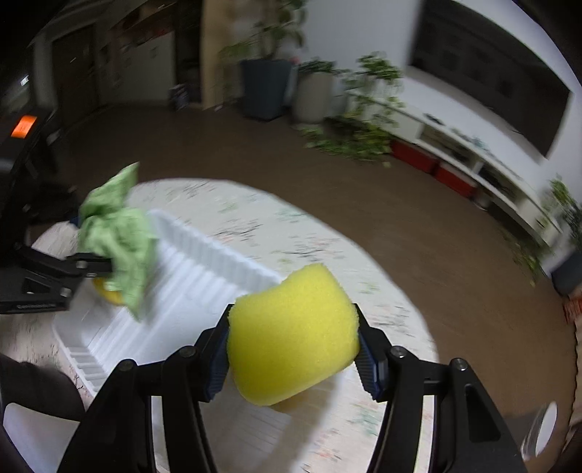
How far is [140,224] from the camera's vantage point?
0.439 ft

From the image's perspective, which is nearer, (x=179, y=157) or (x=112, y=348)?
(x=112, y=348)

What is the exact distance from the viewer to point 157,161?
3.780 feet

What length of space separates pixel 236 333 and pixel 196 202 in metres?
0.23

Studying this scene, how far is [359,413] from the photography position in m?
0.15

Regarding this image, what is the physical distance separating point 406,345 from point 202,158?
135.0 centimetres

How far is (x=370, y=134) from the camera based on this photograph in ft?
3.94

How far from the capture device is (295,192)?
3.398 feet

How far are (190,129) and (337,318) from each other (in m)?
1.86

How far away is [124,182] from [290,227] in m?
0.19

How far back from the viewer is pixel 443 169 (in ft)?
4.12

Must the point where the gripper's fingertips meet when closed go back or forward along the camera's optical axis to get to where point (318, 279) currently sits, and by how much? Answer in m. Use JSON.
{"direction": "back", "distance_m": 0.023}

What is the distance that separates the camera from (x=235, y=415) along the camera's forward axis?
5.49 inches

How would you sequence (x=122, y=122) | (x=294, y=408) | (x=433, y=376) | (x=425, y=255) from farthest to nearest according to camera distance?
(x=122, y=122), (x=425, y=255), (x=294, y=408), (x=433, y=376)

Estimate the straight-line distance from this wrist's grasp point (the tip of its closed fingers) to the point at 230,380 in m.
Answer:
0.09

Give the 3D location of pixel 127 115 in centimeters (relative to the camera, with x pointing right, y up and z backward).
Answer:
(-204.9, 171.9, -181.7)

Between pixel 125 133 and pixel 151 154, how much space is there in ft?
2.64

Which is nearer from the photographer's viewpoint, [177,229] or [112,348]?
[112,348]

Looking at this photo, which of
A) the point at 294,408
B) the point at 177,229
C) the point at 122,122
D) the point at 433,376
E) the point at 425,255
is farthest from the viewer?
the point at 122,122

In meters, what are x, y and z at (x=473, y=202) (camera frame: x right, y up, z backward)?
(1.400, 0.386, -1.262)

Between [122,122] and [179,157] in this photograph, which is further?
[122,122]

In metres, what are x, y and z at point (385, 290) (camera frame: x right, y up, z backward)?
(0.102, -0.041, -0.225)

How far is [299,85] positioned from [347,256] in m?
1.49

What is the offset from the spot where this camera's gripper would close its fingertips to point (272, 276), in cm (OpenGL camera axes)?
(-1.8, 1.6, -6.1)

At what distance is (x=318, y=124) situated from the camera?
1440 mm

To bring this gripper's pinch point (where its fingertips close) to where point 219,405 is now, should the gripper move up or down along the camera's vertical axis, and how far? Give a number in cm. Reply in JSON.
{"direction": "down", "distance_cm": 8.7}

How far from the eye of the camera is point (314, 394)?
0.519 feet
